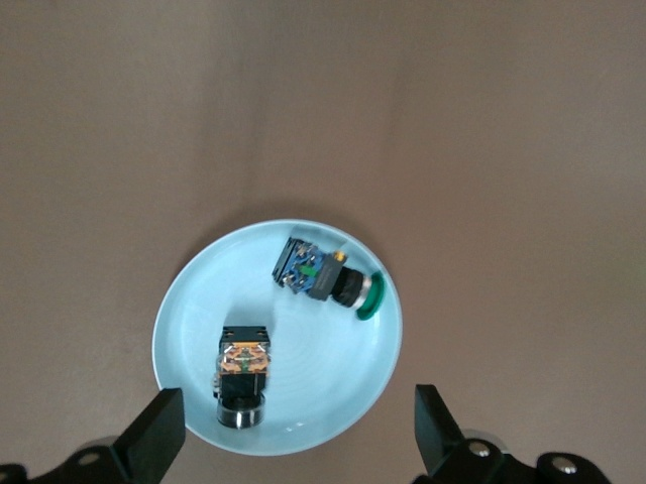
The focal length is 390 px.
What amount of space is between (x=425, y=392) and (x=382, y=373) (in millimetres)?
191

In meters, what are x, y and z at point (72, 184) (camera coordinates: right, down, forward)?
(-0.165, -0.041, 0.253)

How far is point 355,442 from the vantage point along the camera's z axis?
34.7 cm

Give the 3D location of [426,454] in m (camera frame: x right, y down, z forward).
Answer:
(0.033, 0.069, 0.130)

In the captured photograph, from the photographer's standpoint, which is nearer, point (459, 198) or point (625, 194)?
point (459, 198)

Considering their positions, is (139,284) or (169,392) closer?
(169,392)

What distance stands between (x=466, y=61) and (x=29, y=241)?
1.116 feet

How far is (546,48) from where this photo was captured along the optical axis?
0.322 metres

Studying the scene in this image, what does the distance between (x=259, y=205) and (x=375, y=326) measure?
136mm

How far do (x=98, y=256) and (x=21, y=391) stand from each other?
0.109 metres

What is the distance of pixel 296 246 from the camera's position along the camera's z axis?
0.896ft

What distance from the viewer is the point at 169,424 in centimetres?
13.7

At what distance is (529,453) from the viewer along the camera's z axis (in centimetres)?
40.6

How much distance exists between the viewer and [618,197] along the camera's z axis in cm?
37.2

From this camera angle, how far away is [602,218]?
1.219 ft

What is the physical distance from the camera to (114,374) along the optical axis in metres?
0.283

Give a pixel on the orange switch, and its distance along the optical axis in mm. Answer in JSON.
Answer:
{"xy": [242, 375], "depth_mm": 268}

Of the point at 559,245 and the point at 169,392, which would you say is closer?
the point at 169,392

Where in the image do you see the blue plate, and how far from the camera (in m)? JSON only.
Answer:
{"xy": [182, 313], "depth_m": 0.283}
